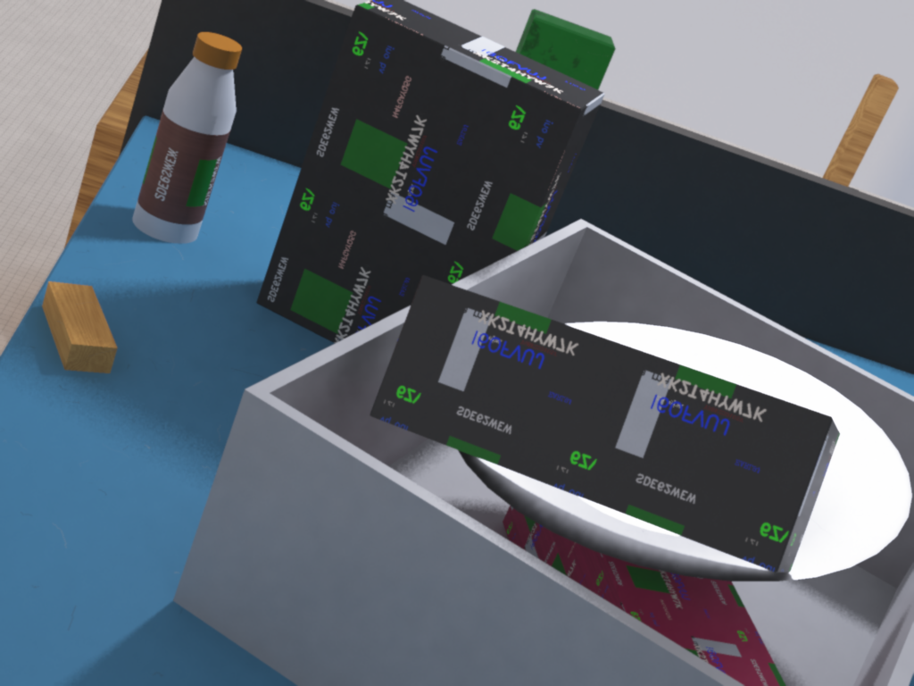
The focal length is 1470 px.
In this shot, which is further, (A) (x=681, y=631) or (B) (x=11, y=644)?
(A) (x=681, y=631)

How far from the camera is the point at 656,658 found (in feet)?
1.92

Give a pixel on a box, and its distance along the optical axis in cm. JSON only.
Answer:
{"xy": [420, 168], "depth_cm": 91.1}

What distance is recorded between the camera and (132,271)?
3.146ft

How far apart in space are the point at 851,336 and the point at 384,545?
0.77 metres

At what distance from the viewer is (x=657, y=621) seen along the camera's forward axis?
68.3 cm

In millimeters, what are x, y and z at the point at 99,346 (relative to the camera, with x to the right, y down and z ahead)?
(-201, 2, 831)

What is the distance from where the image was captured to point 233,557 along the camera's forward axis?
66.8 cm

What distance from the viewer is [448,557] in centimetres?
61.6

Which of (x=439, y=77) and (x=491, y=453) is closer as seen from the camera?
(x=491, y=453)

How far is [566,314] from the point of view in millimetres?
999

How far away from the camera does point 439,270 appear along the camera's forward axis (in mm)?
929

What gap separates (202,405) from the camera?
0.85 meters

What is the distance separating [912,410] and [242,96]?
586 mm

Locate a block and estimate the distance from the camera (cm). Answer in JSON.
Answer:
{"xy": [78, 328], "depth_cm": 84.0}

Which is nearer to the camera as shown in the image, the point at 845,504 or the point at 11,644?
the point at 11,644

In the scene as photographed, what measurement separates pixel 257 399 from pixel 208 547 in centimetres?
8.1

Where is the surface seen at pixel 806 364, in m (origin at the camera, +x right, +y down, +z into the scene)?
(0.221, 0.014, 0.934)

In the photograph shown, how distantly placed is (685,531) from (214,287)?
448mm
